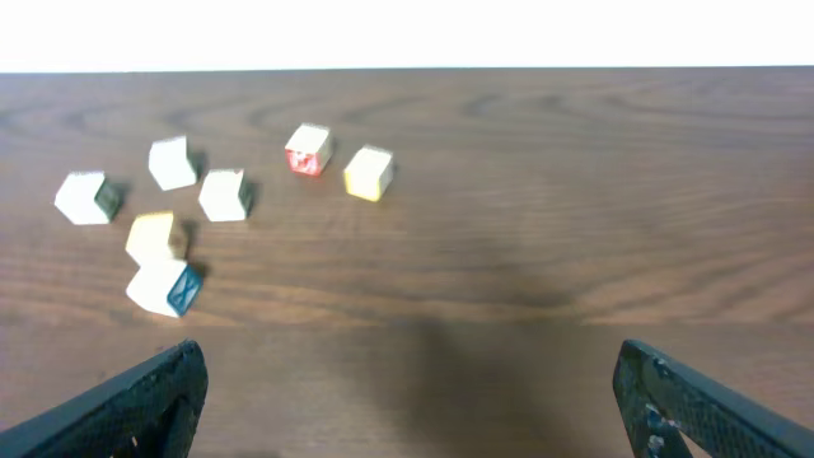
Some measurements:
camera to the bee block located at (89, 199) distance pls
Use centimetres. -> 33.7 centimetres
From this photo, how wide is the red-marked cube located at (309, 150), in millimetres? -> 42 millimetres
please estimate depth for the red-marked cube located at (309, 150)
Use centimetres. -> 37.1 centimetres
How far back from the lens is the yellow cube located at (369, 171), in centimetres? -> 35.4 centimetres
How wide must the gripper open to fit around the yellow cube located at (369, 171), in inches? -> 1.6 inches
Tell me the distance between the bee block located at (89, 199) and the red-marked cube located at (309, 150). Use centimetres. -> 18.4 centimetres
